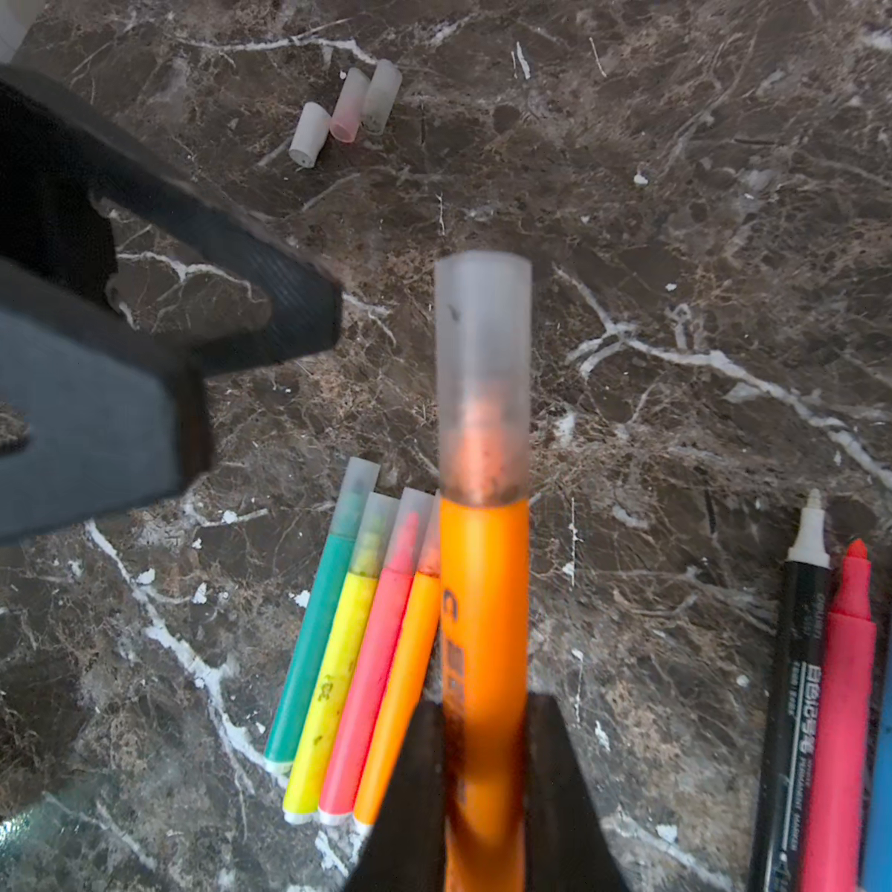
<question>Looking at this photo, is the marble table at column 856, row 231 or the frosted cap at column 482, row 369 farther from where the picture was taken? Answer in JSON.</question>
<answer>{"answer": "marble table"}</answer>
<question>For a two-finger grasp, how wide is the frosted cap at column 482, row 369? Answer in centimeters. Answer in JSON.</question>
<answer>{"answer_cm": 1.5}</answer>
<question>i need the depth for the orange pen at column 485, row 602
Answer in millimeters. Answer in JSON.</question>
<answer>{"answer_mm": 79}</answer>
